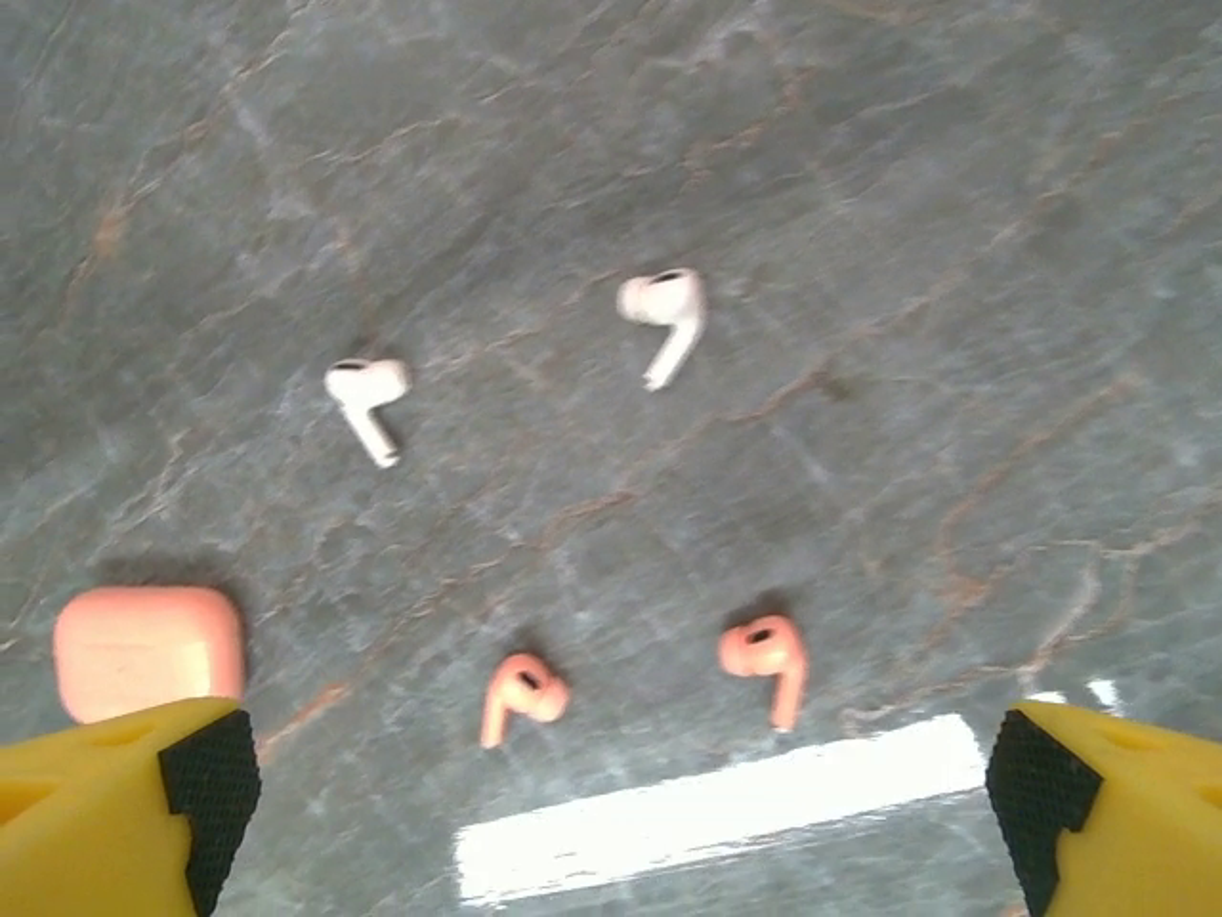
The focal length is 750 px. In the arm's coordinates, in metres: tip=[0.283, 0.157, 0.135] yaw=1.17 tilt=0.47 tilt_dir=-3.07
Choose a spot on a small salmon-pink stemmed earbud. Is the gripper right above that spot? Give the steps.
Small salmon-pink stemmed earbud: at (760, 648)
Where the gripper would land: (716, 559)
Error right in the image: about 0.013 m
Error up in the image: about -0.021 m
Image right, in the arm's axes = (cos(yaw), sin(yaw)) = (cos(1.17), sin(1.17)) = (0.390, 0.921)
Image up, in the arm's axes = (-sin(yaw), cos(yaw)) = (-0.921, 0.390)
Move = error right * image right + error up * image up = 0.013 * (0.390, 0.921) + (-0.021) * (-0.921, 0.390) = (0.024, 0.004) m
Goal = tip + move = (0.283, 0.157) + (0.024, 0.004) = (0.307, 0.161) m
Distance to move = sqrt(0.024^2 + 0.004^2) = 0.024 m
Lined up (within 0.02 m)? 0.024 >= 0.02, so no
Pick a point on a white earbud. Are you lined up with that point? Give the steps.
White earbud: at (363, 386)
Where the gripper would land: (716, 559)
Error right in the image: about -0.100 m
Error up in the image: about 0.049 m
Image right, in the arm's axes = (cos(yaw), sin(yaw)) = (cos(1.17), sin(1.17)) = (0.390, 0.921)
Image up, in the arm's axes = (-sin(yaw), cos(yaw)) = (-0.921, 0.390)
Move = error right * image right + error up * image up = -0.100 * (0.390, 0.921) + 0.049 * (-0.921, 0.390) = (-0.084, -0.073) m
Goal = tip + move = (0.283, 0.157) + (-0.084, -0.073) = (0.199, 0.084) m
Distance to move = sqrt((-0.084)^2 + (-0.073)^2) = 0.111 m
Lined up (within 0.02 m)? 0.111 >= 0.02, so no
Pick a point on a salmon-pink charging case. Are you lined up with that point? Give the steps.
Salmon-pink charging case: at (138, 648)
Where the gripper would land: (716, 559)
Error right in the image: about -0.171 m
Error up in the image: about -0.030 m
Image right, in the arm's axes = (cos(yaw), sin(yaw)) = (cos(1.17), sin(1.17)) = (0.390, 0.921)
Image up, in the arm's axes = (-sin(yaw), cos(yaw)) = (-0.921, 0.390)
Move = error right * image right + error up * image up = -0.171 * (0.390, 0.921) + (-0.030) * (-0.921, 0.390) = (-0.039, -0.169) m
Goal = tip + move = (0.283, 0.157) + (-0.039, -0.169) = (0.244, -0.012) m
Distance to move = sqrt((-0.039)^2 + (-0.169)^2) = 0.173 m
Lined up (within 0.02 m)? 0.173 >= 0.02, so no
